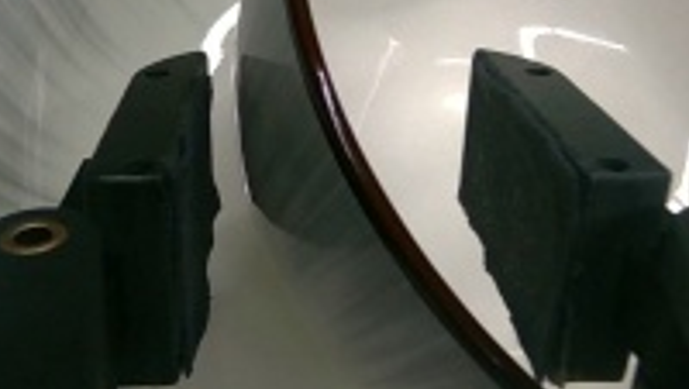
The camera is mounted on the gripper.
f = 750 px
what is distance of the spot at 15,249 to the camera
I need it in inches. 2.7in.
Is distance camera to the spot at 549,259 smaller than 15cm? Yes.
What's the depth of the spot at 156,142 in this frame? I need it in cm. 7.8cm.
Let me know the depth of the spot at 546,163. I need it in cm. 7.9cm.
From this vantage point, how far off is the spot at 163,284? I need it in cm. 7.6cm.
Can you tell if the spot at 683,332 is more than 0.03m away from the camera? Yes.
